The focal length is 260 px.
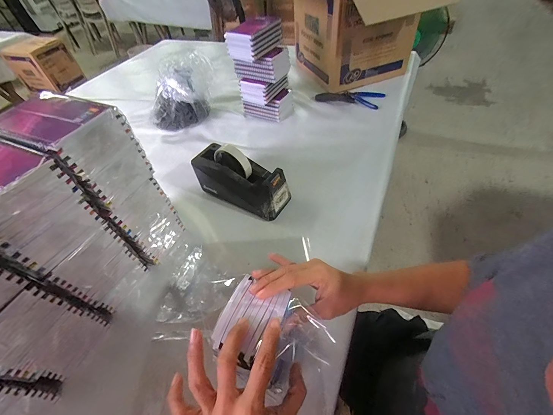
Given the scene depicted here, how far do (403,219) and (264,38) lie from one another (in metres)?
1.167

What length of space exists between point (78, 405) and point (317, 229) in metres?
0.446

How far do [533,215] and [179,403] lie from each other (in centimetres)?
184.7

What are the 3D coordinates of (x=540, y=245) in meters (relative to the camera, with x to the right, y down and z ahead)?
(0.243, 0.035, 0.243)

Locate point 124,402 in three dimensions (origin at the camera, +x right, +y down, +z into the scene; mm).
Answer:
(-208, 266, 361)

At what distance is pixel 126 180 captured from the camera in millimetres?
372

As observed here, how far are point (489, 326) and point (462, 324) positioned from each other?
35 mm

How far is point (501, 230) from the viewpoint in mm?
1356

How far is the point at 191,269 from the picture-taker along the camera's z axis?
48.7 centimetres

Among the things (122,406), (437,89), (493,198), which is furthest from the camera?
(437,89)

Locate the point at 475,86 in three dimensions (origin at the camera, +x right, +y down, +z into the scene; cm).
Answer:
(166.3, -100.9, 221.1)

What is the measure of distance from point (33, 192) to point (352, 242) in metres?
0.455

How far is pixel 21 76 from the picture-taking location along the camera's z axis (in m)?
1.667

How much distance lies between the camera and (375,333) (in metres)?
0.494

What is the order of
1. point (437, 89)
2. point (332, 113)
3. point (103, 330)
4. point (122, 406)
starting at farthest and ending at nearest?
point (437, 89), point (332, 113), point (103, 330), point (122, 406)

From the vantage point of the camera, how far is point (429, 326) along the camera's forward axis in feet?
1.645

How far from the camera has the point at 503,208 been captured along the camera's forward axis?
1.466m

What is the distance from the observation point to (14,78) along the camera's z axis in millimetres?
1794

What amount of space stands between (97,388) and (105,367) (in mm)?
27

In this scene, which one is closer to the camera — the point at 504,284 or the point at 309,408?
the point at 504,284

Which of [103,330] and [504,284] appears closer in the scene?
[504,284]

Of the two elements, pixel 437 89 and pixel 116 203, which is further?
pixel 437 89

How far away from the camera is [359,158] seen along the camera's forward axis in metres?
0.681
